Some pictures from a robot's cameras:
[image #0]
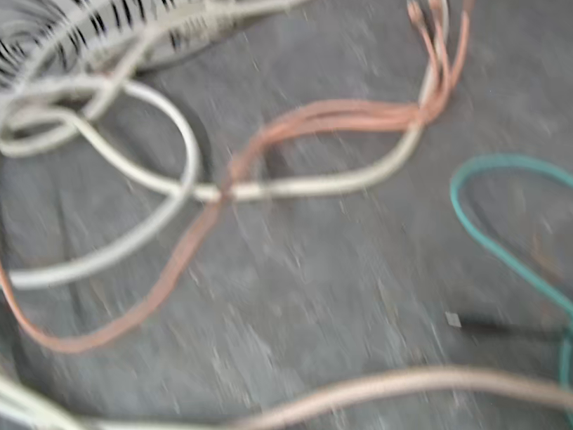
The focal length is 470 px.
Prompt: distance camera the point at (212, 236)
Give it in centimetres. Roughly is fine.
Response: 29 cm

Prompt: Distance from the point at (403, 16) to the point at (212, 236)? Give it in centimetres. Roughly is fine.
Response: 20 cm

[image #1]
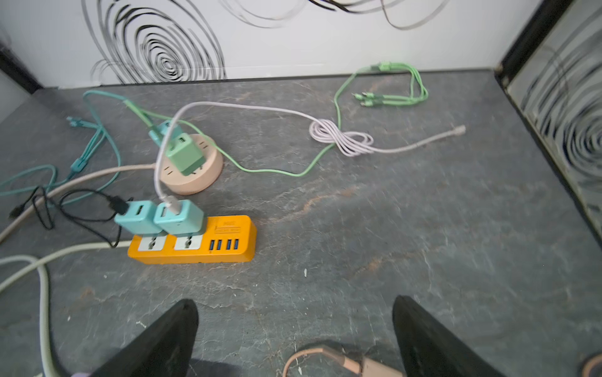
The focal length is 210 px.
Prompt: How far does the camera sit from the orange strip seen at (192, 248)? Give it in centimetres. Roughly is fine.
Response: 26 cm

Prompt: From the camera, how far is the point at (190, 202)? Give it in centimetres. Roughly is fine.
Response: 24 cm

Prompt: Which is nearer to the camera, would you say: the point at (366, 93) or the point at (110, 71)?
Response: the point at (366, 93)

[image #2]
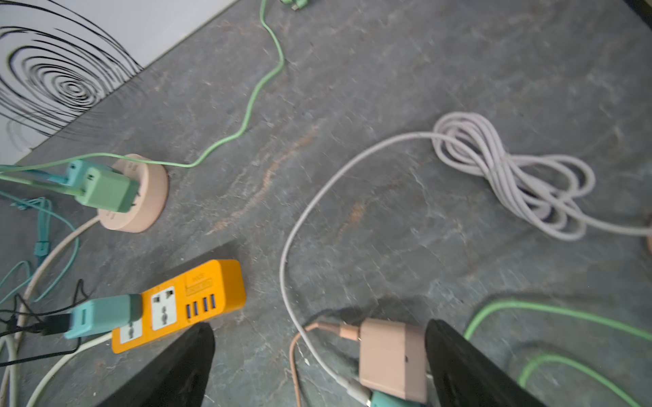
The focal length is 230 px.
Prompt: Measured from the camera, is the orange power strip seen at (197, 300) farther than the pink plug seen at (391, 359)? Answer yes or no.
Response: yes

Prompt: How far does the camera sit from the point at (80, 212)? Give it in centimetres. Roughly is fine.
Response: 38 cm

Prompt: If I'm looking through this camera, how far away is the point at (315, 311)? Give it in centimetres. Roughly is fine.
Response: 21 cm

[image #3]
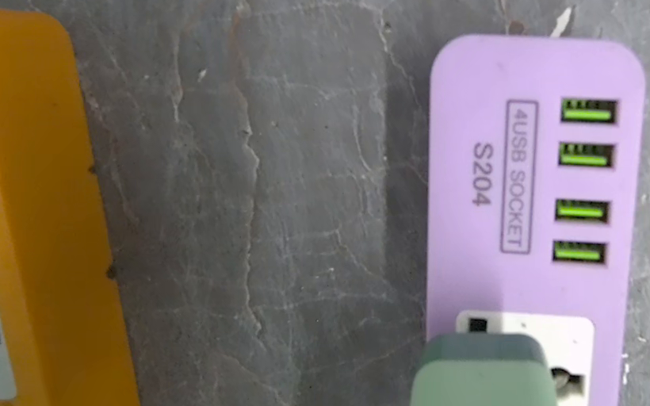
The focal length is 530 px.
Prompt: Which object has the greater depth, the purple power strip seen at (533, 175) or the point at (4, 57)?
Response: the point at (4, 57)

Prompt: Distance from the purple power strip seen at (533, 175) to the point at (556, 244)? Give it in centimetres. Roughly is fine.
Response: 2 cm

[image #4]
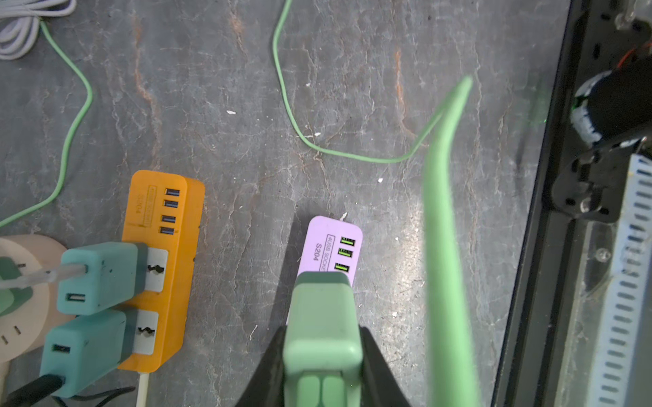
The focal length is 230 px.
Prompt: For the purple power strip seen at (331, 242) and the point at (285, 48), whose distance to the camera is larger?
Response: the point at (285, 48)

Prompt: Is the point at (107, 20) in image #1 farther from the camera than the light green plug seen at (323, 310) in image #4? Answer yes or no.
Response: yes

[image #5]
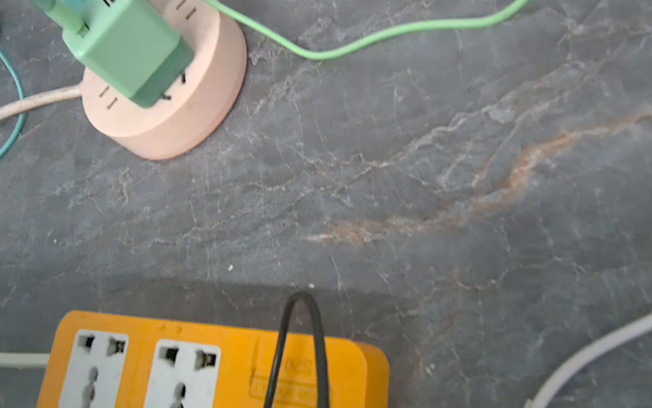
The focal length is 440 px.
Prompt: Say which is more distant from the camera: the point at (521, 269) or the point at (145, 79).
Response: the point at (145, 79)

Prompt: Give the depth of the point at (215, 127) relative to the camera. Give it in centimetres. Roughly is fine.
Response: 25 cm

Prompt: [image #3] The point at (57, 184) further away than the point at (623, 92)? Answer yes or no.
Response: yes

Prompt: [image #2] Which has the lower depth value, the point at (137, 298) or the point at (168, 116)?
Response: the point at (137, 298)

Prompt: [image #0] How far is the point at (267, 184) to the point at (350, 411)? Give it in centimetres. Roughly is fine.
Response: 13 cm

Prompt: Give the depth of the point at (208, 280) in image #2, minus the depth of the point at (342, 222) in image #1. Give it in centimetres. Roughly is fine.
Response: -6 cm

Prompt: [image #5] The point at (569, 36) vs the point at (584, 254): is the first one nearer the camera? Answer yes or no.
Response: no

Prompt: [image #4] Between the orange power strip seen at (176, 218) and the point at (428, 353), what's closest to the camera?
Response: the orange power strip seen at (176, 218)

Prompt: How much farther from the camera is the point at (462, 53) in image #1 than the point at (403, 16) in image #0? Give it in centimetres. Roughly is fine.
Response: 10 cm

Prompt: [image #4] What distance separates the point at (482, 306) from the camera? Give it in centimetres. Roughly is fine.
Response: 23 cm

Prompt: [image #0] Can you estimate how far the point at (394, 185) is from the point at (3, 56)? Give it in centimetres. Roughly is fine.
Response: 32 cm

